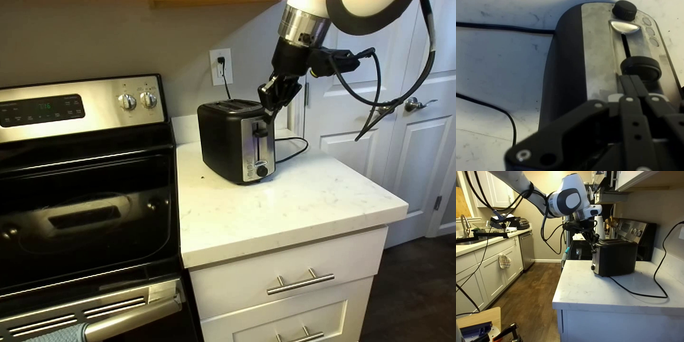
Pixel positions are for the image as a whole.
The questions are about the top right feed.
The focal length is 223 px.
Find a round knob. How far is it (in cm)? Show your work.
Position in the image: (625, 10)
Edges: (613, 7), (635, 14)
Size in the image = sqrt((635 - 613)^2 + (14 - 7)^2) = 23 px
Physical size: about 2.7 cm
Depth = focal length * physical size / size in the image = 223 * 2.7 / 23 = 26.2 cm
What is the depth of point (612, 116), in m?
0.121
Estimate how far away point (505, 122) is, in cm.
49.6
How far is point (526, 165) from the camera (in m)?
0.081
